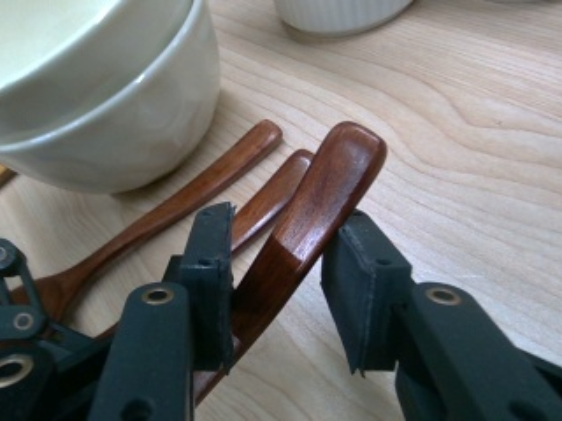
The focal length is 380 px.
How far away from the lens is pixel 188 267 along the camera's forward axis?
7.0 centimetres

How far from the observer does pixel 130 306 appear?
6.3 cm

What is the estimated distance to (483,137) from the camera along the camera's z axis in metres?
0.152

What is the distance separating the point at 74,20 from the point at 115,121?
0.098 m

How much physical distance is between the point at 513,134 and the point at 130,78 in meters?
0.140

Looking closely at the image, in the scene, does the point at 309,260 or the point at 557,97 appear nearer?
the point at 309,260

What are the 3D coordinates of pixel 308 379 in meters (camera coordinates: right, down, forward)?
(0.009, 0.055, 0.124)

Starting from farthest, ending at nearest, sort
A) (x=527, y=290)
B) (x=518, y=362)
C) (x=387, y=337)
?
(x=527, y=290) → (x=387, y=337) → (x=518, y=362)

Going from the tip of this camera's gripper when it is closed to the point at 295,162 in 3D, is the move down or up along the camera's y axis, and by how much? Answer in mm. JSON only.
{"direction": "up", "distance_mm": 26}

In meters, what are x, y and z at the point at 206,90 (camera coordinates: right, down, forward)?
(-0.032, -0.051, 0.159)

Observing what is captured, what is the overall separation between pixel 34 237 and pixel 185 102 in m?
0.118

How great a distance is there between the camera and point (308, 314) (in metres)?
0.134

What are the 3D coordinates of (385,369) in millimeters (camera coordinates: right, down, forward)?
(21, 32, 80)

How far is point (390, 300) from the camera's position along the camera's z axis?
0.075 metres

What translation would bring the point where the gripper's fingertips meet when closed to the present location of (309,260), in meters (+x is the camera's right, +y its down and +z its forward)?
(0.008, 0.004, -0.028)

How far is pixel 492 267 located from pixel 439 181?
0.036m

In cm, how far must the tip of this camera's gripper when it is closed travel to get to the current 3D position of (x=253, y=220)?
4.1

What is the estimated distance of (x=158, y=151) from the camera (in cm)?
15.4

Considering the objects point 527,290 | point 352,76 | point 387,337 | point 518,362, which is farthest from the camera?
point 352,76

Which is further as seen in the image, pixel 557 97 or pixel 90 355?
pixel 557 97

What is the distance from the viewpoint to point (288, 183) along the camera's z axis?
15.6 cm

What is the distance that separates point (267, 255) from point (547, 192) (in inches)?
4.16

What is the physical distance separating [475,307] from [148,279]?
0.127 m

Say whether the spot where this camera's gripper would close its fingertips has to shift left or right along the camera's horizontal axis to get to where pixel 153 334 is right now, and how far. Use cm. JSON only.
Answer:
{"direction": "left", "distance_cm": 1.8}

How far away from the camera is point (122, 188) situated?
16.5 centimetres

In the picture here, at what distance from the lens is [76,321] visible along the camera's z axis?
0.508ft

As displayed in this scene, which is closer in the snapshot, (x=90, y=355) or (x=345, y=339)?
(x=90, y=355)
